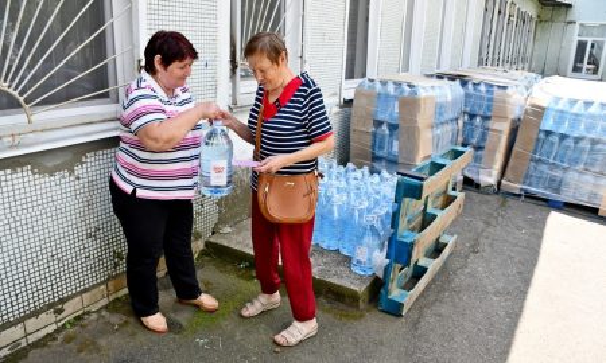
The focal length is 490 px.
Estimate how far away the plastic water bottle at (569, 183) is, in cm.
553.5
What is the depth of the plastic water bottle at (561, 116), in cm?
548.4
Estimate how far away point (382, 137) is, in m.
5.29
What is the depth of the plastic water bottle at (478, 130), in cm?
602.7
